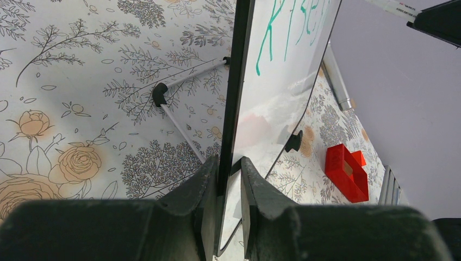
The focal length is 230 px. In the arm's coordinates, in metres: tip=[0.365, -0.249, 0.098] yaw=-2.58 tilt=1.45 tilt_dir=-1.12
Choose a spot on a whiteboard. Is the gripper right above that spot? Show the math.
Whiteboard: at (292, 24)
Where the gripper would land: (228, 162)
Offset right in the image ≈ -0.003 m
Offset up in the image ≈ 0.068 m
Image right, in the arm's axes = (cos(yaw), sin(yaw)) = (cos(-2.58), sin(-2.58)) = (-0.846, -0.533)
Image up, in the arm's axes = (-sin(yaw), cos(yaw)) = (0.533, -0.846)
Move = offset right × image right + offset up × image up = -0.003 × (-0.846, -0.533) + 0.068 × (0.533, -0.846) = (0.039, -0.056) m
Goal = tip + move = (0.365, -0.249) + (0.039, -0.056) = (0.404, -0.305) m
Length of the move = √(0.039² + (-0.056)²) = 0.068 m
Lined up (within 0.02 m)? 0.068 ≥ 0.02, so no
